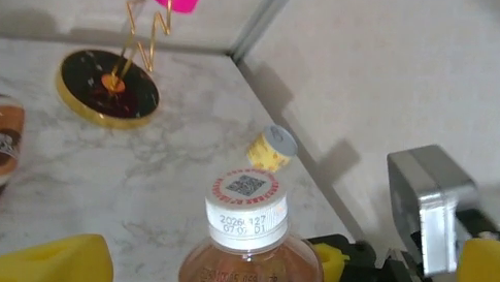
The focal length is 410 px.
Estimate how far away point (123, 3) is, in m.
0.69
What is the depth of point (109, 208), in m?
0.51
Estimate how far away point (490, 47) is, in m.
0.65
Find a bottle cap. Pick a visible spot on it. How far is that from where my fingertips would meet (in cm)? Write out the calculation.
Where the fingertips would meet: at (284, 257), depth ≈ 9.5 cm
Bottle cap: at (245, 199), depth ≈ 14.1 cm
Ahead = object depth - fingertip depth = 14.1 - 9.5 = 4.6 cm
Right of the fingertips ≈ -1.3 cm
Down from the fingertips ≈ -0.6 cm
Distance = √(ahead² + right² + down²) = √(4.6² + (-1.3)² + (-0.6)²) = 4.8 cm
